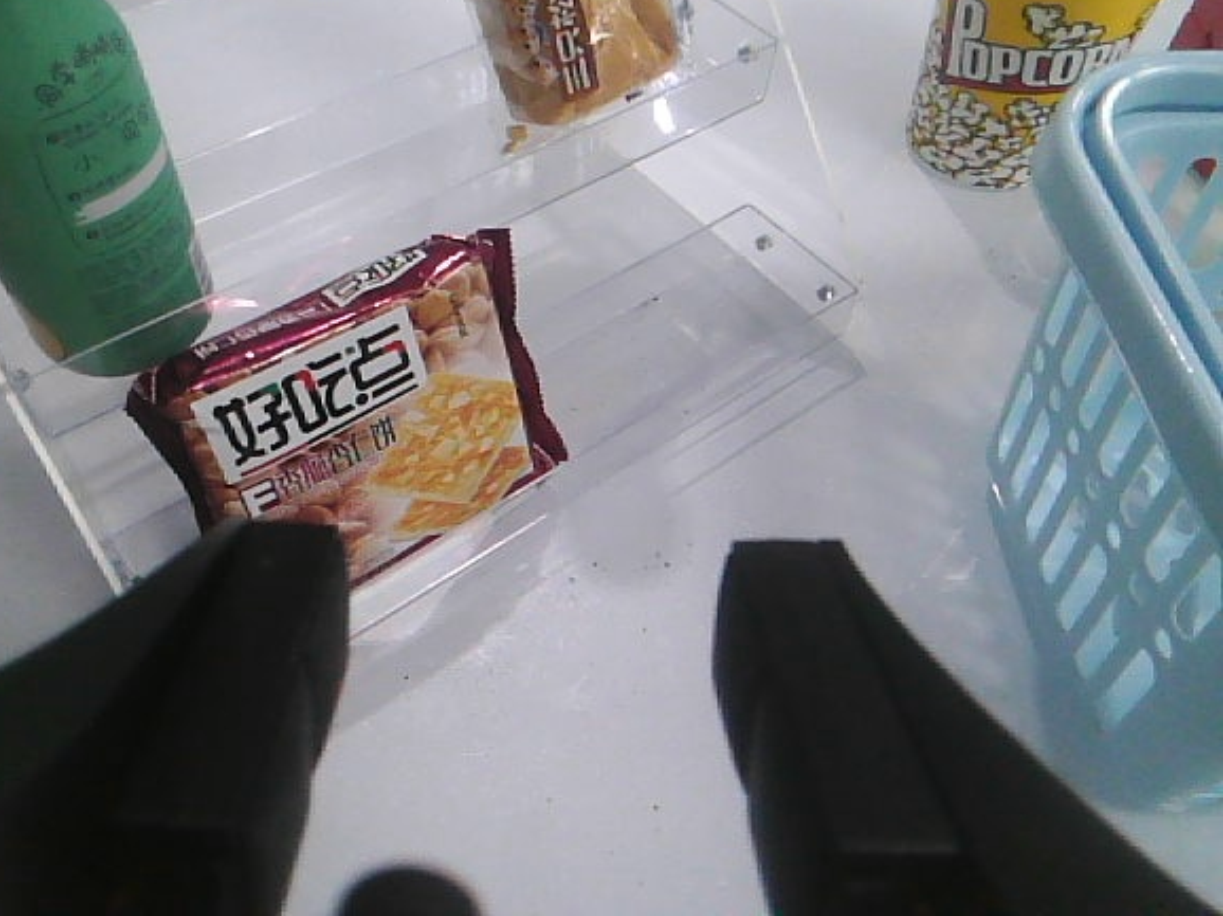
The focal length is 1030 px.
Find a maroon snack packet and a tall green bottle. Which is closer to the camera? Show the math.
Maroon snack packet: pixel (373, 409), depth ≈ 37.5 cm
Tall green bottle: pixel (22, 85), depth ≈ 28.6 cm
Comparison: 28.6 < 37.5
Closer to the camera: tall green bottle
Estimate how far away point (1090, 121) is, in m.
0.331
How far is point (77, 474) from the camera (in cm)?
46.7
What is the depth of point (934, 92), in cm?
57.6
